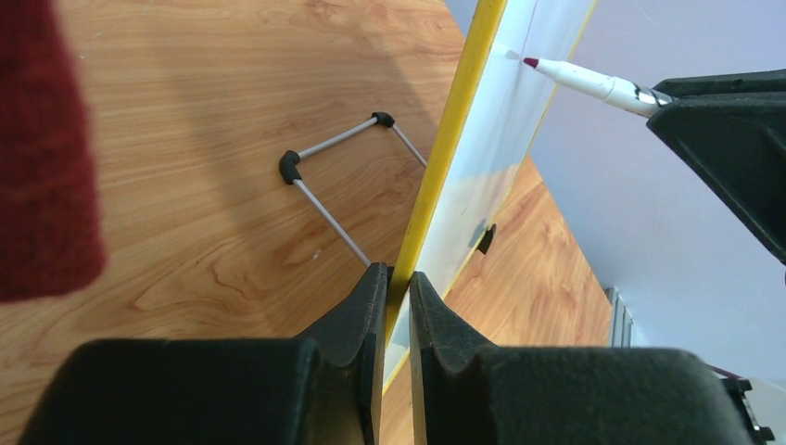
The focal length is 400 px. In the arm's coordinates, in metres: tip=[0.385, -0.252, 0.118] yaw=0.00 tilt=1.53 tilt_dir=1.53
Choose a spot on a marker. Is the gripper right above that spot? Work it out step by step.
Marker: at (610, 88)
Going straight down, the gripper lands at: (398, 276)
Gap right in the picture ≈ 0.026 m
Gap up in the picture ≈ 0.057 m
Picture right, in the arm's axes = (cos(yaw), sin(yaw)) = (cos(0.00), sin(0.00)) = (1.000, 0.000)
Picture up, in the arm's axes = (-sin(yaw), cos(yaw)) = (0.000, 1.000)
Move = gap right × picture right + gap up × picture up = 0.026 × (1.000, 0.000) + 0.057 × (0.000, 1.000) = (0.026, 0.057) m
New position = tip + move = (0.385, -0.252) + (0.026, 0.057) = (0.411, -0.195) m
Distance to move = √(0.026² + 0.057²) = 0.063 m
Lined up (within 0.02 m)? 0.063 ≥ 0.02, so no
